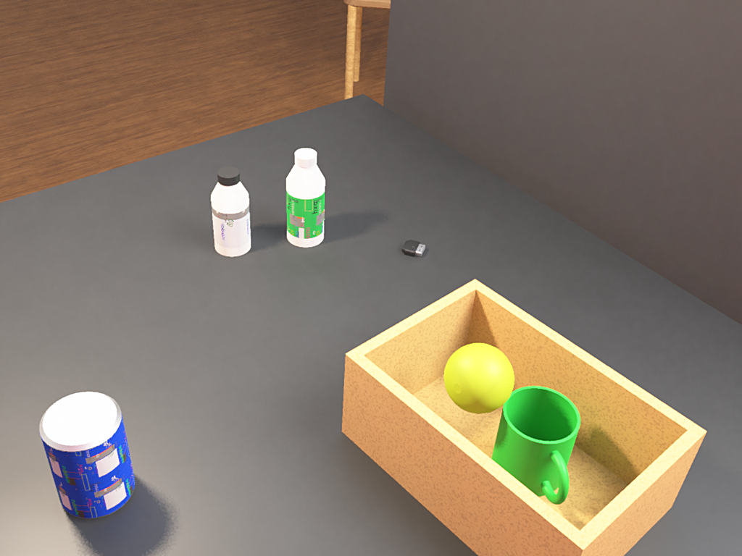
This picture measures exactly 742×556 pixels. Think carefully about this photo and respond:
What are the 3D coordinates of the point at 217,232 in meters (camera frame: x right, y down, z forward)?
(-0.214, -0.063, 1.137)

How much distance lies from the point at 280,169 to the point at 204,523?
68.9 centimetres

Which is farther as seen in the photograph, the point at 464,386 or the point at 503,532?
the point at 464,386

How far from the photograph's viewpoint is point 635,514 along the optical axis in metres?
0.746

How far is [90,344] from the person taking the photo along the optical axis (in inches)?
39.36

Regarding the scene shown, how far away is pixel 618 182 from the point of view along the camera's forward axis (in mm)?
1255

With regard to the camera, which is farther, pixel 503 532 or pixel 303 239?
pixel 303 239

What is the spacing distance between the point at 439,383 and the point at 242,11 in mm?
3089

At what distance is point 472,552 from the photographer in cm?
80.0

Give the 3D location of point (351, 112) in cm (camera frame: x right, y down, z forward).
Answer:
(-3.7, -31.0, 152.3)

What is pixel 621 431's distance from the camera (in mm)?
849

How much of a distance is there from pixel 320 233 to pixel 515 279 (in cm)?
28.8

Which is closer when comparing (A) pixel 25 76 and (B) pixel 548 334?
(B) pixel 548 334

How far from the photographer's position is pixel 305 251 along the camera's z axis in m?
1.174

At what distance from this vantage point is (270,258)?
3.791ft

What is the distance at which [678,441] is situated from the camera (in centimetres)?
77.0

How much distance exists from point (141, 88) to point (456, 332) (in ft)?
7.859
